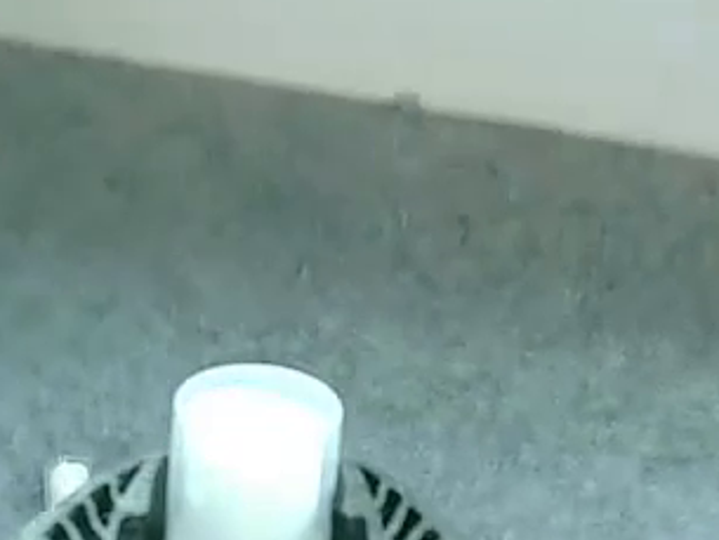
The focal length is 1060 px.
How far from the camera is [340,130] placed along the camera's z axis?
0.475 m

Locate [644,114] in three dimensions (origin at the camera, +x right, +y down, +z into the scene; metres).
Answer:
(0.125, -0.068, 0.476)

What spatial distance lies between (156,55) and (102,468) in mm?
197

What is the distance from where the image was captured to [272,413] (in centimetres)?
12.5

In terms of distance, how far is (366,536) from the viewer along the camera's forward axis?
0.118m

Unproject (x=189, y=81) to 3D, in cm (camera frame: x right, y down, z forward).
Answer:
(-7.7, -8.6, 48.2)

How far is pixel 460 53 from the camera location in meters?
0.458

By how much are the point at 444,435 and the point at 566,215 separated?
0.389ft

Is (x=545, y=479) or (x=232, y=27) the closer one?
(x=545, y=479)

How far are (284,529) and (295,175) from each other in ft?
1.140

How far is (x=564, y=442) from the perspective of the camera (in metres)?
0.411

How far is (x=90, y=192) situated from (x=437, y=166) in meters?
0.151

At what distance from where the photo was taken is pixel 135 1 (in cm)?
45.6

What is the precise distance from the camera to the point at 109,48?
1.578 ft

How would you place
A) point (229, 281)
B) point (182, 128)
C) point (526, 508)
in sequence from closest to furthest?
1. point (526, 508)
2. point (229, 281)
3. point (182, 128)

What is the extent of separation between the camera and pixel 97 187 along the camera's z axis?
44.7 cm

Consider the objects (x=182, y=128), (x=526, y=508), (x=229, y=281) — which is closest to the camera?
(x=526, y=508)

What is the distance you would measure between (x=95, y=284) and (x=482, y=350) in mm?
158

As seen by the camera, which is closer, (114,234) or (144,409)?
(144,409)

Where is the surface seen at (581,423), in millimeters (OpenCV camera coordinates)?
(86, 60, 416)

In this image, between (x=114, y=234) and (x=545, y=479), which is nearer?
(x=545, y=479)

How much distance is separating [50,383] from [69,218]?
7.5 cm

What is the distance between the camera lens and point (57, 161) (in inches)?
17.79
